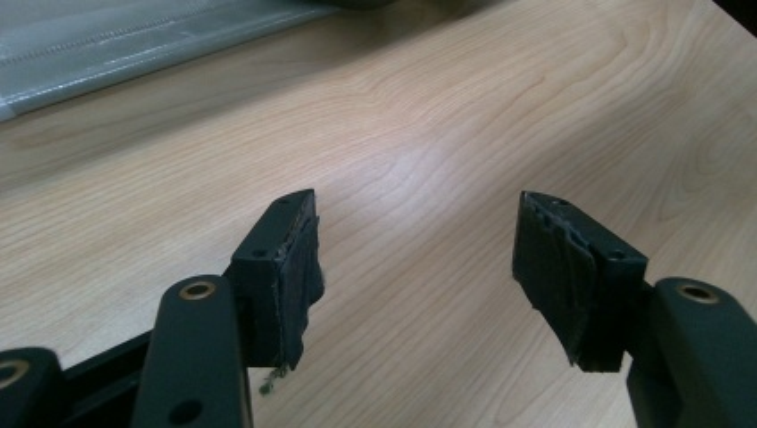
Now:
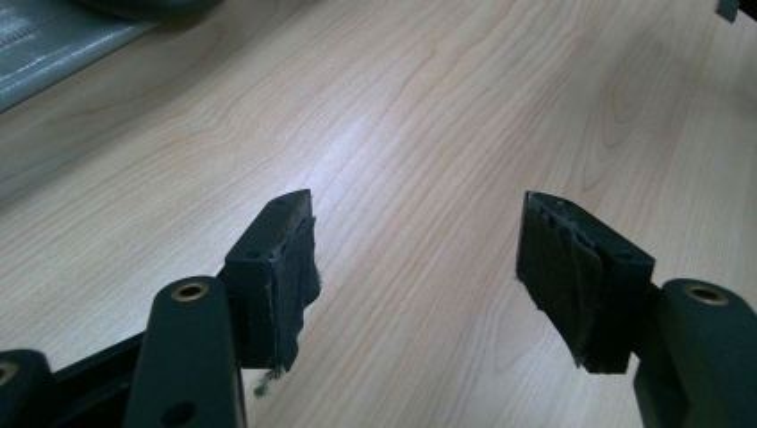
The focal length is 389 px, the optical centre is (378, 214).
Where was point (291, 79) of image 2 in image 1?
[427, 73]
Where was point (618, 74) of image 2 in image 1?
[705, 133]
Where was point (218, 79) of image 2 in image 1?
[373, 60]
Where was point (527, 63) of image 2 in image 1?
[622, 105]
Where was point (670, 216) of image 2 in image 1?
[740, 264]
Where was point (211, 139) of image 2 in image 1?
[362, 102]
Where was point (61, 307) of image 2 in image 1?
[243, 191]
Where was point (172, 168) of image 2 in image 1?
[331, 115]
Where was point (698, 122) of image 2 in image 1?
out of view
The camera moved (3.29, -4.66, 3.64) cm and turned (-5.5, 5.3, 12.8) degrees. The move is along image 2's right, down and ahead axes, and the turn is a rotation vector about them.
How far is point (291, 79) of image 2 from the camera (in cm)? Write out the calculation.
In image 1: (427, 73)
Lens distortion: small
With the camera's turn undone = (427, 73) rotated by (5.5, -5.3, -12.8) degrees = (354, 26)
Parallax in x = 354 - 291 = 63 px
Pixels from centre = 354 - 378 = -24 px
Depth = (focal length * move right - pixels from centre * move ahead) / parallax = (389 * 3.29 - (-24) * 3.64) / 63 = (1279.81 - (-87.36)) / 63 = 1367.17 / 63 = 21.7 cm
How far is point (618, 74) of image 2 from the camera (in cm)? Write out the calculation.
In image 1: (705, 133)
Lens distortion: small
With the camera's turn undone = (705, 133) rotated by (5.5, -5.3, -12.8) degrees = (629, 35)
Parallax in y = 35 - 74 = -39 px
Pixels from centre = 35 - 214 = -179 px
Depth = (focal length * move down - pixels from centre * move ahead) / parallax = (389 * (-4.66) - (-179) * 3.64) / (-39) = (-1812.74 - (-651.56)) / (-39) = -1161.18 / (-39) = 29.8 cm
